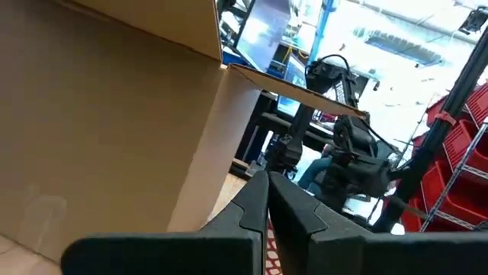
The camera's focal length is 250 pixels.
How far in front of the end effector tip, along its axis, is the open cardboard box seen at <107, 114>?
Close to 0.130 m.

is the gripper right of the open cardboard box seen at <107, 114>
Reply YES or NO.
YES

